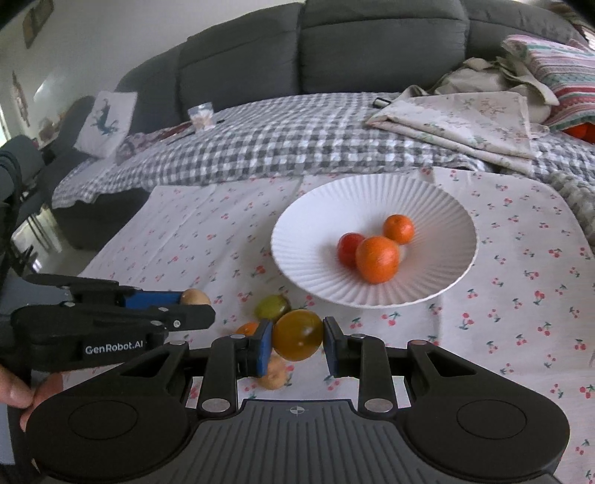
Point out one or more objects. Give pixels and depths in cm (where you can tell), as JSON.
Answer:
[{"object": "pale fruit", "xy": [273, 372]}, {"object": "yellow-orange tomato-like fruit", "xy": [298, 334], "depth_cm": 12.5}, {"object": "red tomato", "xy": [348, 248], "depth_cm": 27.0}, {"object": "white ribbed bowl", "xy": [316, 223], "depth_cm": 32.4}, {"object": "grey sofa", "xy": [335, 45], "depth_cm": 72.3}]

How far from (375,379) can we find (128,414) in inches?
2.47

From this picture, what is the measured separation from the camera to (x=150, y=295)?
18.8 centimetres

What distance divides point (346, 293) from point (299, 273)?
0.159ft

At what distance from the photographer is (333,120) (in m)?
0.508

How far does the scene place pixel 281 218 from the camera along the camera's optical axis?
1.033 feet

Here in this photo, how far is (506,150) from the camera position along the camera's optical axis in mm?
328

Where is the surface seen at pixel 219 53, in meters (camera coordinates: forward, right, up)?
(0.889, -0.325, 0.843)

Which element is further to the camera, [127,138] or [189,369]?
[127,138]

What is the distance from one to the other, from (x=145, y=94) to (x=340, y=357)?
1.481m

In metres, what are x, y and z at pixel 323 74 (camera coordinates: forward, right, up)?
(0.785, 0.085, 0.613)

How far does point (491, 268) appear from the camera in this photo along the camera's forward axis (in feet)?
0.788

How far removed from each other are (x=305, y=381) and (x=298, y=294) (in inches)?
3.81

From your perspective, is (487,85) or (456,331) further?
(487,85)

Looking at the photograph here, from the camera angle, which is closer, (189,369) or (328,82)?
(189,369)

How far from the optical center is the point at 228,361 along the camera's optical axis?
0.077 m

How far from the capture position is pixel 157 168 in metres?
0.597

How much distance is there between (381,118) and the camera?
42.7 cm
